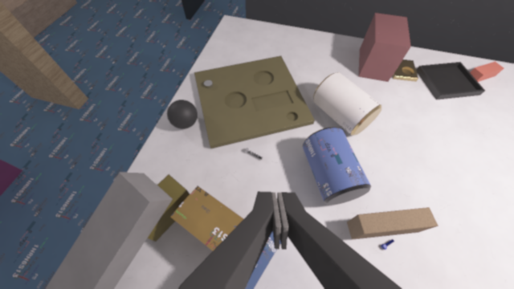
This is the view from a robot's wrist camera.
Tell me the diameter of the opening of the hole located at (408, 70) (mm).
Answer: 26
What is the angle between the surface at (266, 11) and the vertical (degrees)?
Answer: 0
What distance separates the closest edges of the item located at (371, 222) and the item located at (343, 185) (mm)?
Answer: 29
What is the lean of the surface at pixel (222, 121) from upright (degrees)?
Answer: 90
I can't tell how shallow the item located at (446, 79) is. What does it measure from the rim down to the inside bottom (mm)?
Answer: 11
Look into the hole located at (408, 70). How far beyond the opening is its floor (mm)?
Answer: 6
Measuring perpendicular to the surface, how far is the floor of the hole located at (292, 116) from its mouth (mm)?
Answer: 8
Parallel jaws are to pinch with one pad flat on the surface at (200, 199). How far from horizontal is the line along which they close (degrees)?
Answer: 90
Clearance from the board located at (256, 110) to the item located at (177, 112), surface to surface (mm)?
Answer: 12
